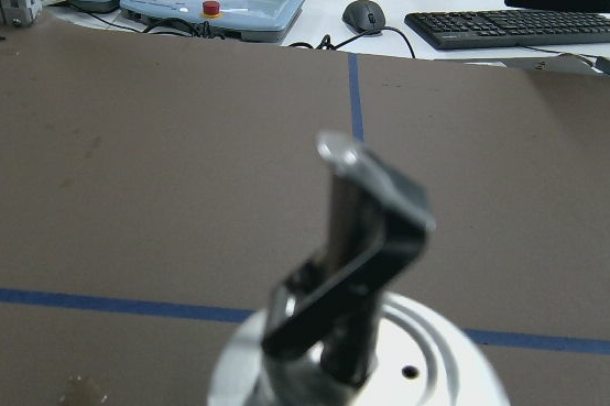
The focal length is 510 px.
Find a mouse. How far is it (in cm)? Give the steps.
Position in the image: (365, 15)
Edges: (344, 21), (381, 10)
Span in the image = sqrt((381 - 344)**2 + (21 - 10)**2) = 39 px
Real span ~ 7.0 cm
Distance = focal length * real span / span in the image = 510 * 7.0 / 39 = 91.5 cm
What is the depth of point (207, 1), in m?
0.857
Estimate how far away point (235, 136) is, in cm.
45.5
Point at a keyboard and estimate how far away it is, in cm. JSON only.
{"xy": [447, 31], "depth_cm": 92.8}
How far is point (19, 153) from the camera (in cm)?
41.2
